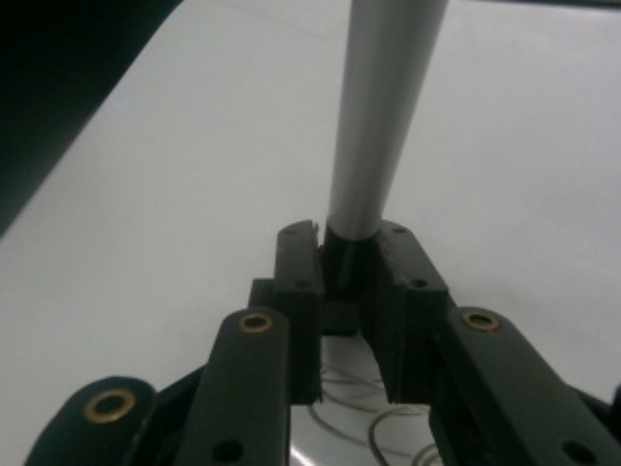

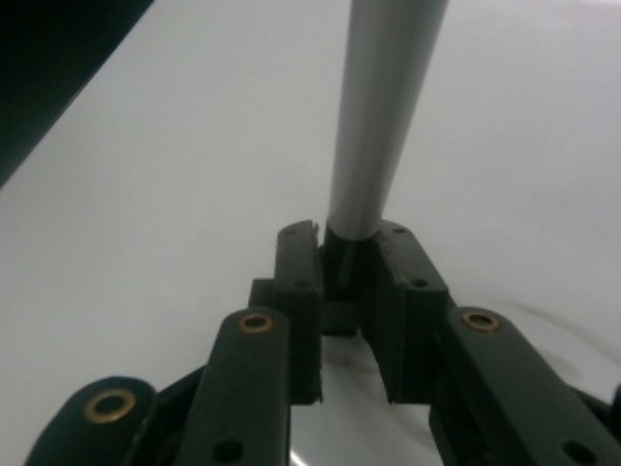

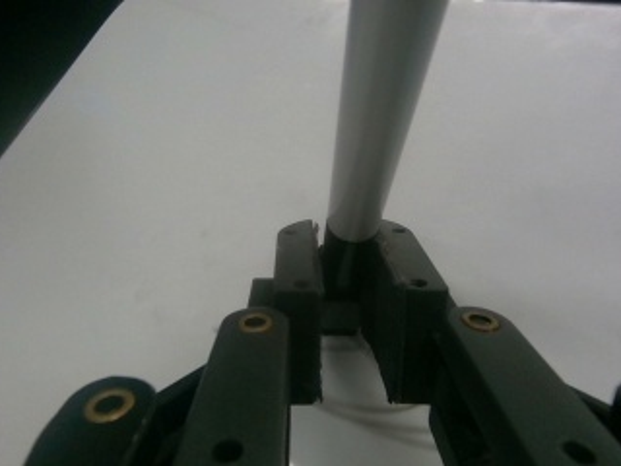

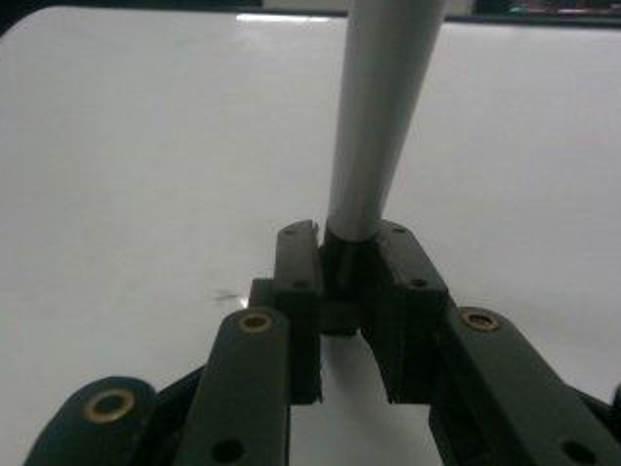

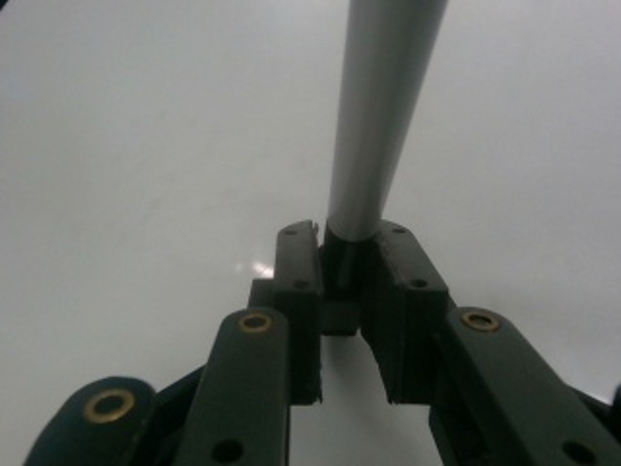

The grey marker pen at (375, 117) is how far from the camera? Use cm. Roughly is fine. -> 7 centimeters.
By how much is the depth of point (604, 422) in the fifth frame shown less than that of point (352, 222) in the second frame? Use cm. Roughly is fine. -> 3 centimeters.
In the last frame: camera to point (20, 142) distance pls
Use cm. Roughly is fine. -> 21 centimeters.
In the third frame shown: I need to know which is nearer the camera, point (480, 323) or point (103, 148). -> Point (480, 323).
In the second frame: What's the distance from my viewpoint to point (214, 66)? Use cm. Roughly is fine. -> 20 centimeters.
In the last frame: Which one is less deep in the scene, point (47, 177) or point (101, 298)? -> Point (101, 298).
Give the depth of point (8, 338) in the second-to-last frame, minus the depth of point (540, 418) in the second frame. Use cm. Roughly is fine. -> 10 centimeters.
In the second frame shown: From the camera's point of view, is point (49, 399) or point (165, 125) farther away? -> Point (165, 125).
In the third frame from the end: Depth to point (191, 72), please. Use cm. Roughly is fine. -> 21 centimeters.
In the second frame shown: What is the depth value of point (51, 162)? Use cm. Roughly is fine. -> 20 centimeters.
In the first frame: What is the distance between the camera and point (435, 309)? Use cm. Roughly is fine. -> 8 centimeters.
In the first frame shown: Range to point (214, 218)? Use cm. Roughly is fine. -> 16 centimeters.
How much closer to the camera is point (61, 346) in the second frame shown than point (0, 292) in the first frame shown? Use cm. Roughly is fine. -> 3 centimeters.
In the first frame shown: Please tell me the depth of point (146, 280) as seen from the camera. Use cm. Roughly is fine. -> 16 centimeters.
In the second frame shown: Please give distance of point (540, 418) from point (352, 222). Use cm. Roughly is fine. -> 5 centimeters.
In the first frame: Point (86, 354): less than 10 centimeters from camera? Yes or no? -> No.
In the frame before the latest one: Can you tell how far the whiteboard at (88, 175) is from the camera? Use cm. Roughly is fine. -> 19 centimeters.
